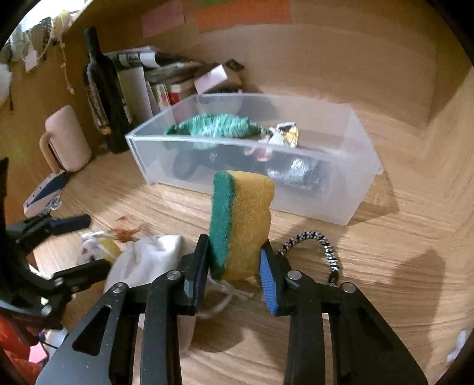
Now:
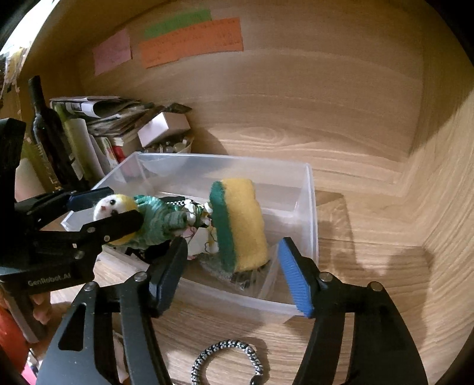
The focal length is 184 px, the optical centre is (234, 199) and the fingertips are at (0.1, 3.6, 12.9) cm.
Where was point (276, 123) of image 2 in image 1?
[319, 84]
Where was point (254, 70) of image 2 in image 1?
[301, 40]
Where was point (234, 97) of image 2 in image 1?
[283, 61]
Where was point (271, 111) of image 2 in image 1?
[315, 75]
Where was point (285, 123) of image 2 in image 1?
[326, 85]
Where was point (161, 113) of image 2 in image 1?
[218, 66]
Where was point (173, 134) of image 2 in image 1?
[226, 86]
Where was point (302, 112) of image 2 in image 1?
[341, 78]
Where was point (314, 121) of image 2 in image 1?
[350, 86]
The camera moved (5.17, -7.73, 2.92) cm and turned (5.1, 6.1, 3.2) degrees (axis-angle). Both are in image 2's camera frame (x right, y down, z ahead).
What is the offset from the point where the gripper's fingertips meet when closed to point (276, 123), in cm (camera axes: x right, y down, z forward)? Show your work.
In image 1: (319, 84)
Lens distortion: too large to triangulate
Depth by eye: about 28.4 cm
Right of the camera: about 7.0 cm
Down from the camera: about -12.8 cm
From the fingertips = (right, down, depth) - fingertips = (7.0, -12.8, 28.4) - (0.1, 3.6, 12.9) = (6.9, -16.4, 15.5) cm
Between the fingers? no
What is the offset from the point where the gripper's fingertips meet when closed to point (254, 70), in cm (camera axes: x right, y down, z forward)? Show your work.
In image 1: (301, 40)
Lens distortion: too large to triangulate
Depth by eye: about 23.6 cm
Right of the camera: about 3.1 cm
Down from the camera: about -20.3 cm
From the fingertips = (right, down, depth) - fingertips = (3.1, -20.3, 23.6) - (0.1, 3.6, 12.9) = (3.0, -23.9, 10.7) cm
Between the fingers? no
